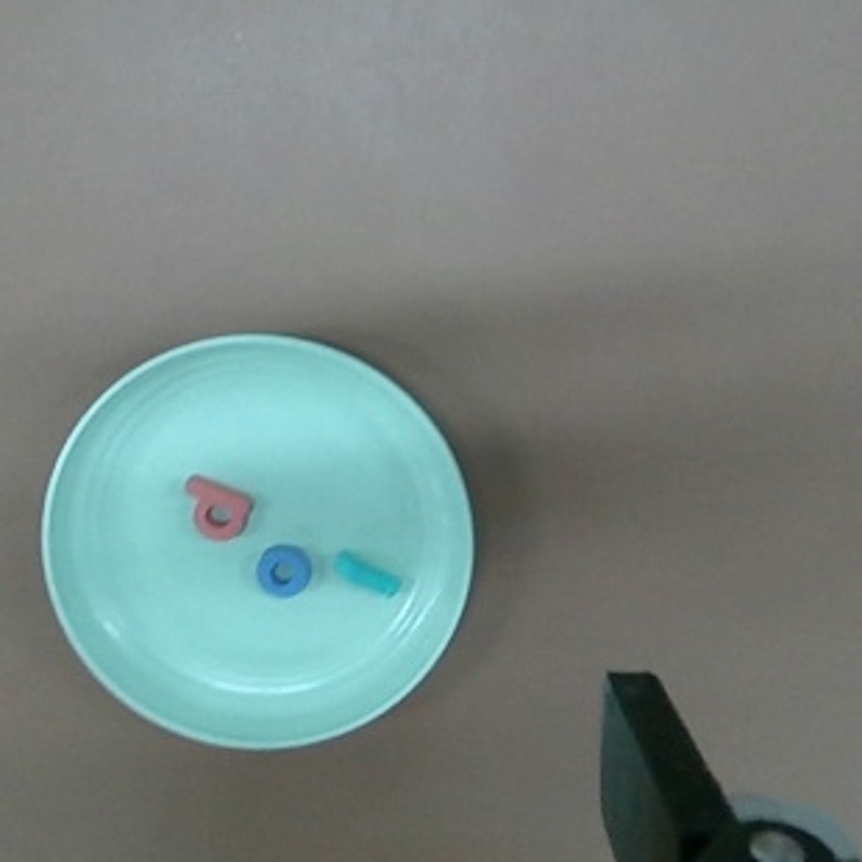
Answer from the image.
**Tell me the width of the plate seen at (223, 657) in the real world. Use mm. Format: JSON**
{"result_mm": 197}

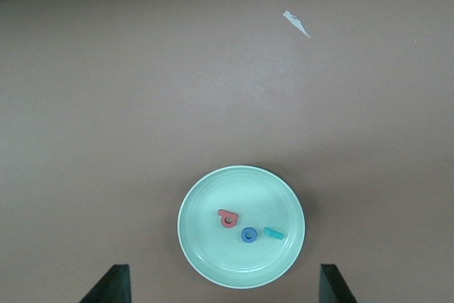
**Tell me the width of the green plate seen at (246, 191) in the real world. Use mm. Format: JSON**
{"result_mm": 198}

